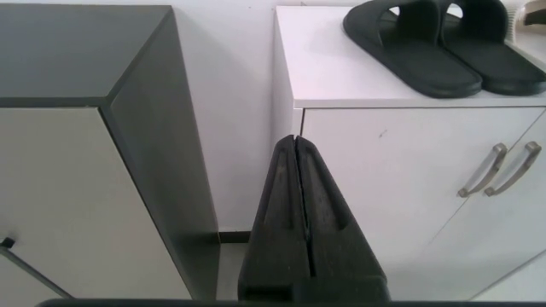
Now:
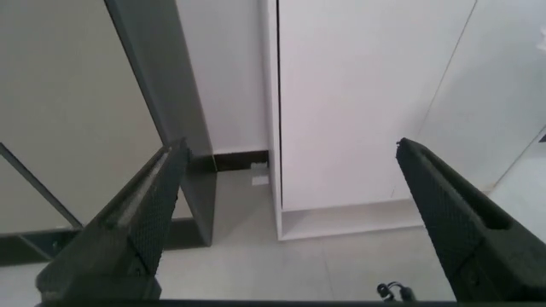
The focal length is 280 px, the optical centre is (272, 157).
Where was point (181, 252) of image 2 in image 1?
out of view
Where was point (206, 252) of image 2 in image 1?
out of view
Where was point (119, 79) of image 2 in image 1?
[160, 259]
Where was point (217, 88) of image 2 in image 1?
[227, 188]
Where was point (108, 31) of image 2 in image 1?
[158, 240]
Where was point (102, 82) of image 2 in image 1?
[147, 260]
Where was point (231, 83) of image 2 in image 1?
[240, 186]
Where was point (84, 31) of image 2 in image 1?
[140, 240]
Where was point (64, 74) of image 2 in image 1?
[119, 256]
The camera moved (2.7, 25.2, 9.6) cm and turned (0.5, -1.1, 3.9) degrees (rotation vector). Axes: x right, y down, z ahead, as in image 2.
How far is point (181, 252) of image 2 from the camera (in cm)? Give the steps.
Same point in image 1: out of view, so can't triangulate
Depth ≈ 61.1 cm
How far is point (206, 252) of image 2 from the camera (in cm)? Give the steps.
Same point in image 1: out of view, so can't triangulate
Depth ≈ 61.0 cm
